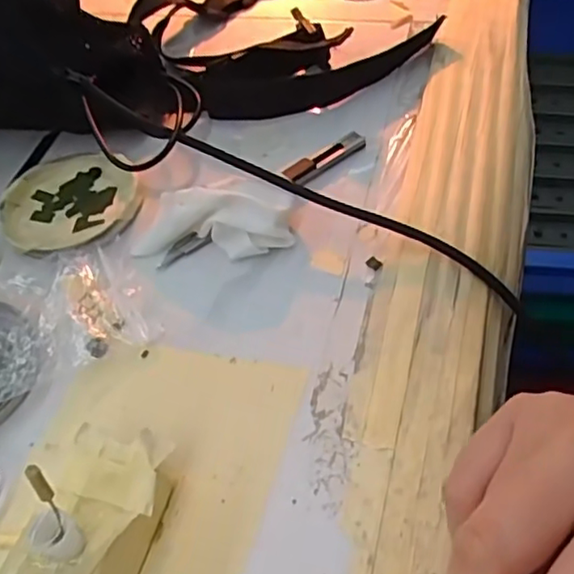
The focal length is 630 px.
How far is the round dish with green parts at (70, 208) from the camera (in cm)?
36.6
